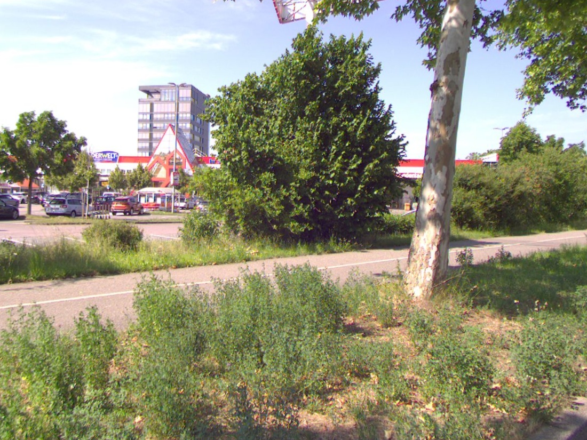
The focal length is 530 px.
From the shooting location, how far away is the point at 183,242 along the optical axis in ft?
44.9

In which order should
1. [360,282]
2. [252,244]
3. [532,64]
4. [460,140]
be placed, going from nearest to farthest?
[460,140] → [360,282] → [252,244] → [532,64]

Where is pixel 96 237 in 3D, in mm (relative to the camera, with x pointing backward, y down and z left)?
(-11578, 388, 4463)

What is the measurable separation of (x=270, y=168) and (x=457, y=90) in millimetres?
9099

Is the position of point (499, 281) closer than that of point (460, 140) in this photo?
No

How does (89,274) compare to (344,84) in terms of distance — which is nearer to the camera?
(89,274)

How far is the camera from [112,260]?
33.6ft

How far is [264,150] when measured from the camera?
591 inches

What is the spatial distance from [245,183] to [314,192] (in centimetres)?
222

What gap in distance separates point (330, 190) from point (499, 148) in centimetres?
4615

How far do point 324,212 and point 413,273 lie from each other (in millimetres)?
9061

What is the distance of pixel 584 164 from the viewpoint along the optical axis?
118 feet

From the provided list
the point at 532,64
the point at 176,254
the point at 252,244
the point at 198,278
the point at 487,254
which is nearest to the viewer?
the point at 198,278

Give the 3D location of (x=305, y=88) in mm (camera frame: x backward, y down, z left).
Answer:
(-15996, -3805, -337)

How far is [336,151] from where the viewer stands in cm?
1652

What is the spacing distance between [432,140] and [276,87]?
10.3 metres

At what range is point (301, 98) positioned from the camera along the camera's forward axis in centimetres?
1670

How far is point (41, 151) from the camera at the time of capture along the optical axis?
101ft

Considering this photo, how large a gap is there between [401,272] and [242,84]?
12024mm

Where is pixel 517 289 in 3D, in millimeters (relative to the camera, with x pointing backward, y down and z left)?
(-8718, 1001, -3341)

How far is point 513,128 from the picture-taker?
188 feet

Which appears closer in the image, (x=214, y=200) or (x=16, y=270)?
(x=16, y=270)

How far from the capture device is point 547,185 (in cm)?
3236
